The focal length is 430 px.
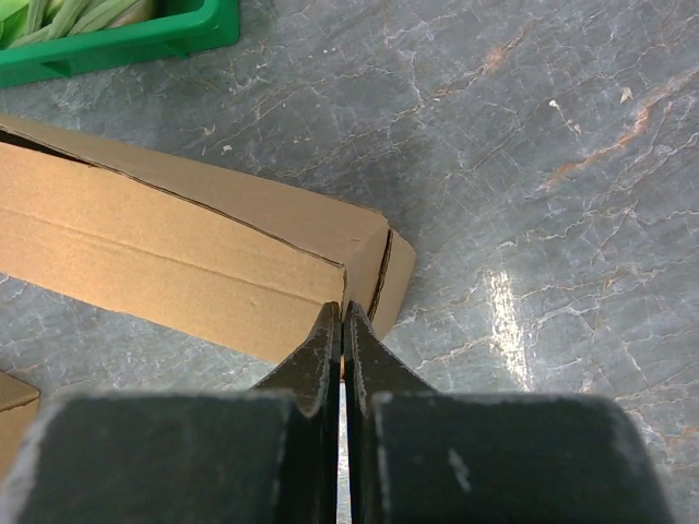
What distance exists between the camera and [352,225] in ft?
0.59

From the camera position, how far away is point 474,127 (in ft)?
1.08

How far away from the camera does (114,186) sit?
0.18 m

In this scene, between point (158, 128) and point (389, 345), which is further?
point (158, 128)

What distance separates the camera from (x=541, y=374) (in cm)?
32.2

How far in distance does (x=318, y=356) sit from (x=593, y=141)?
0.30 m

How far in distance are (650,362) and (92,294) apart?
35.6 cm

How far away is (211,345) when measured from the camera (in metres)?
0.39

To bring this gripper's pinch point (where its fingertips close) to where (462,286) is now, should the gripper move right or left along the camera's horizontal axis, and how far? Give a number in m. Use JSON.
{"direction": "right", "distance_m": 0.092}

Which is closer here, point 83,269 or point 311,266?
point 311,266

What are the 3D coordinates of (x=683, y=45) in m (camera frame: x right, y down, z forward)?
(0.233, -0.151, 0.295)

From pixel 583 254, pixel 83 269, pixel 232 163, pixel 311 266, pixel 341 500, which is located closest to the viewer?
pixel 341 500

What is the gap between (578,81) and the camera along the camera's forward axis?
310 mm

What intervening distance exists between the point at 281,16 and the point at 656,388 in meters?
0.41

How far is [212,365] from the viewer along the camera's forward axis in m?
0.39

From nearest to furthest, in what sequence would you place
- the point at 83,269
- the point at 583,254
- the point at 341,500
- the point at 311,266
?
the point at 341,500, the point at 311,266, the point at 83,269, the point at 583,254

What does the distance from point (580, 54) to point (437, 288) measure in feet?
0.66

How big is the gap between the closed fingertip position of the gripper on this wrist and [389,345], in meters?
0.21

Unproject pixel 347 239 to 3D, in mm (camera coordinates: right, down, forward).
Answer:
(0, -9, 169)

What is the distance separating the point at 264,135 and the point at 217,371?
0.21m

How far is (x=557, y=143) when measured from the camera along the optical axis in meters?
0.32

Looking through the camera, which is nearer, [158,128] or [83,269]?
[83,269]

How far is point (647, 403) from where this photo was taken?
1.003ft

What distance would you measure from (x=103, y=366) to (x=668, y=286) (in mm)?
490

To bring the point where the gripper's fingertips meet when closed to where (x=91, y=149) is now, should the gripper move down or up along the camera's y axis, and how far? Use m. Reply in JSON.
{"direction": "up", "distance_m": 0.069}

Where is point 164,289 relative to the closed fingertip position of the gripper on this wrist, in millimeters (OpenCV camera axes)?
(-74, -7, 27)

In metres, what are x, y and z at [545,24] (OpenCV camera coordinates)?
(0.147, -0.177, 0.314)
